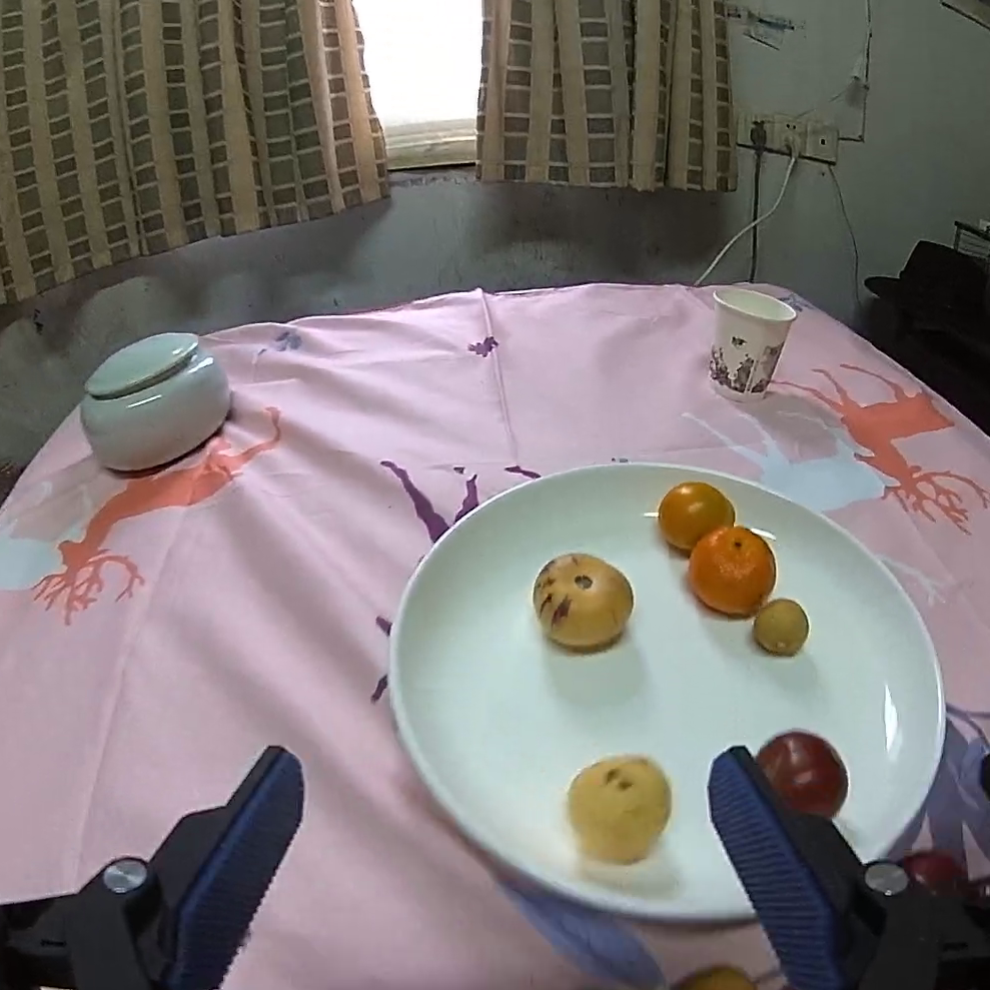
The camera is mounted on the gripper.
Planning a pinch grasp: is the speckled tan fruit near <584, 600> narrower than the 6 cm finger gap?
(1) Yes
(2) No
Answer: (1) Yes
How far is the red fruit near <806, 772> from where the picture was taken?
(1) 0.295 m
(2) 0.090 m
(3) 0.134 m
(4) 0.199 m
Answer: (4) 0.199 m
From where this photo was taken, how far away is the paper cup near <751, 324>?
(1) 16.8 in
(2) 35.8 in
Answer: (1) 16.8 in
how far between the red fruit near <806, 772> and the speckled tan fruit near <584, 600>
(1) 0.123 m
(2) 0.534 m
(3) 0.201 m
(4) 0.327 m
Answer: (1) 0.123 m
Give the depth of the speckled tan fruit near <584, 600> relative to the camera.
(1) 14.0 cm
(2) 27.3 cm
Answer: (2) 27.3 cm
